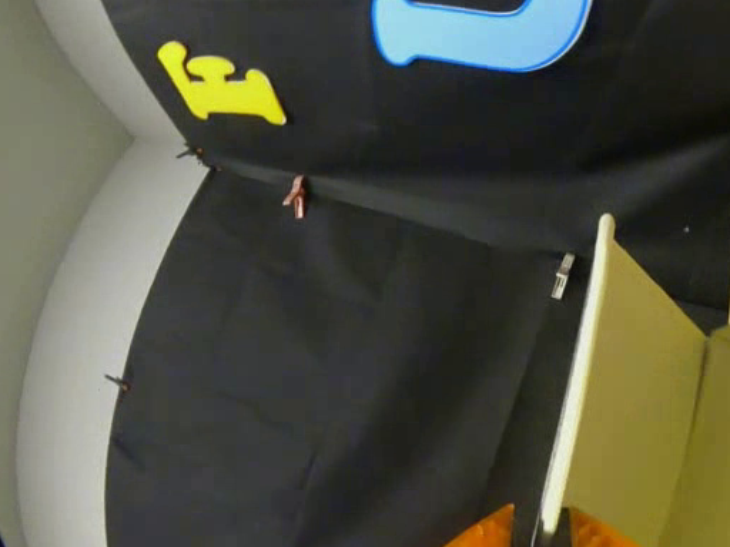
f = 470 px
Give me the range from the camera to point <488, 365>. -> Approximately 101.5 cm
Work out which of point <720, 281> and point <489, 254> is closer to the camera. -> Point <720, 281>
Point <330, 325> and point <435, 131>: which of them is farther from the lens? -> Point <330, 325>
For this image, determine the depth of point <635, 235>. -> Approximately 84.6 cm
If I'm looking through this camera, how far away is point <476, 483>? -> Approximately 92.4 cm
